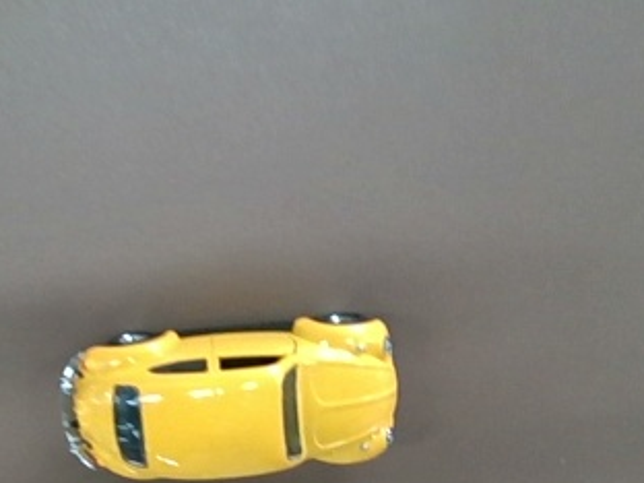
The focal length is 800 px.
I want to know how far the yellow beetle car is from the camera.
(A) 24 centimetres
(B) 45 centimetres
A
Determine the length of the yellow beetle car.
(A) 11 centimetres
(B) 6 centimetres
A
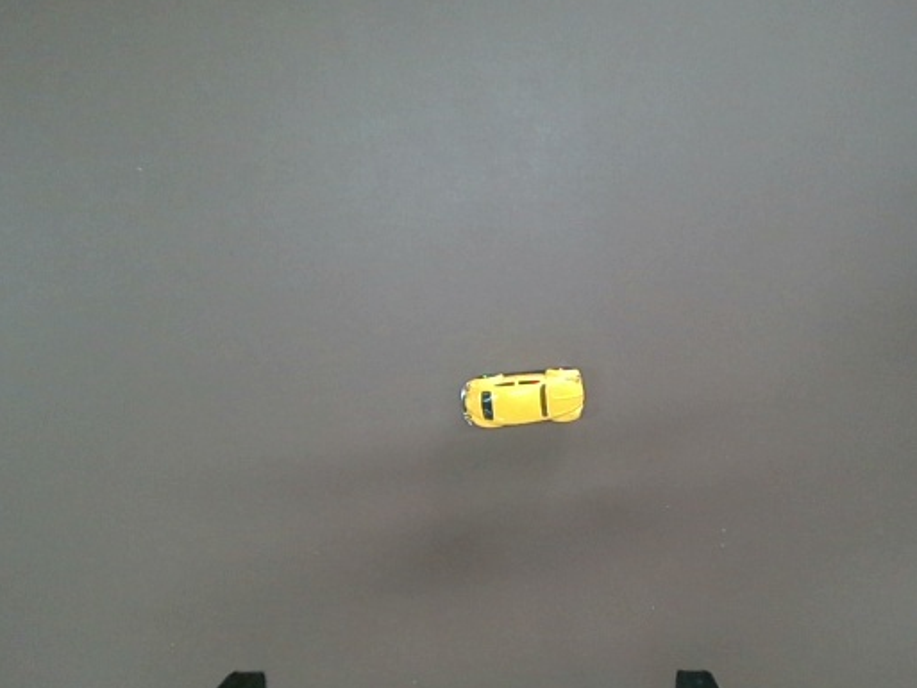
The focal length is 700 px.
I want to know how far the yellow beetle car is from the camera.
(A) 238 centimetres
(B) 60 centimetres
(C) 30 centimetres
(D) 120 centimetres
B
